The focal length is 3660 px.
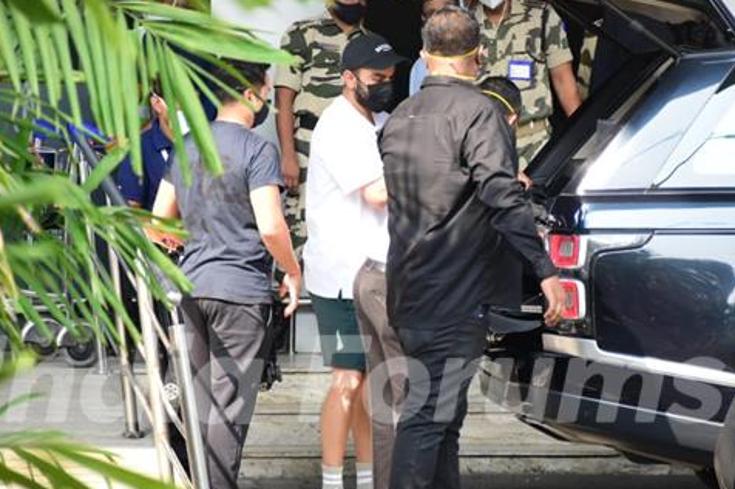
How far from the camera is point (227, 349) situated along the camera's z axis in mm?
13627

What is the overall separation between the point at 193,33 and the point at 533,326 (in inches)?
314

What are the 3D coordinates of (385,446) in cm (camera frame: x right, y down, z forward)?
(7, 75, 1359)

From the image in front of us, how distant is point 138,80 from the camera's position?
235 inches

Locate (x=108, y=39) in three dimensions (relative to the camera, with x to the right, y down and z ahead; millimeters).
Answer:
(-222, -176, 3135)

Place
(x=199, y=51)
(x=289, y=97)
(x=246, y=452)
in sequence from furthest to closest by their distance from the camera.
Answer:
1. (x=289, y=97)
2. (x=246, y=452)
3. (x=199, y=51)

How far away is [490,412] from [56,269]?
1126 cm

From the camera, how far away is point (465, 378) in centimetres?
1227

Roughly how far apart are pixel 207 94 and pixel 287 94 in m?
14.2

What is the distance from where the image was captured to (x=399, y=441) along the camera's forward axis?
12368 mm

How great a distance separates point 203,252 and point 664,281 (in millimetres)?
1817

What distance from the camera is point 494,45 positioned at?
19.2m

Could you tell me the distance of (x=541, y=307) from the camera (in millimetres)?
13465

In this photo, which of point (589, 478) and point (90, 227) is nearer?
point (90, 227)

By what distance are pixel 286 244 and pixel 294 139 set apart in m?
6.59

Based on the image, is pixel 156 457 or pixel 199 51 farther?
pixel 156 457

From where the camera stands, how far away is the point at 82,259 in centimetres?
654

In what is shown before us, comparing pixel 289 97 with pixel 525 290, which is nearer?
pixel 525 290

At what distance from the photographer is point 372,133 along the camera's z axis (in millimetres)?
13889

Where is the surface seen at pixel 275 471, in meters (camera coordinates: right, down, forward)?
(-0.40, 0.99, 15.93)

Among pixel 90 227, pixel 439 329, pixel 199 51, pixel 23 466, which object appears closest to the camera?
pixel 23 466

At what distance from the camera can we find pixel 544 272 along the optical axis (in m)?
12.2

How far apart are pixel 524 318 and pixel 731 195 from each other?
1061 millimetres
